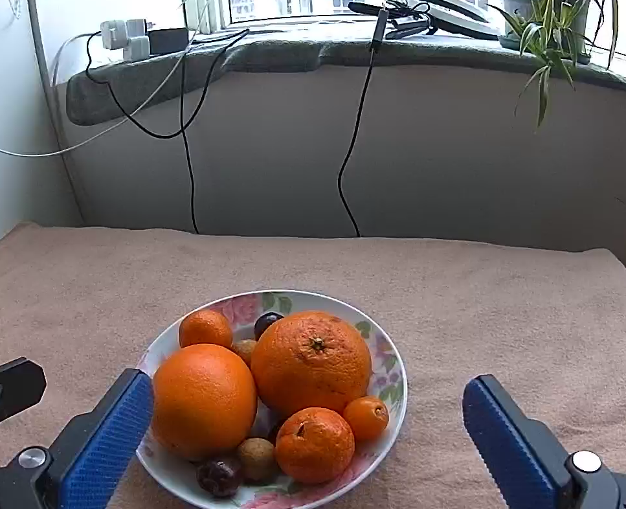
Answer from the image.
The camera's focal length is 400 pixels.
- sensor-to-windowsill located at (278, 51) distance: 18.1 inches
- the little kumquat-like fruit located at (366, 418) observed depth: 7.8 inches
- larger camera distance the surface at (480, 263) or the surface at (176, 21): The surface at (176, 21)
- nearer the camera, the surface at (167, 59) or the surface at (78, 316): The surface at (78, 316)
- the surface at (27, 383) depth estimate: 4.6 inches
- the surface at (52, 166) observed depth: 22.9 inches
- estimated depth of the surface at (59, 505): 2.2 inches
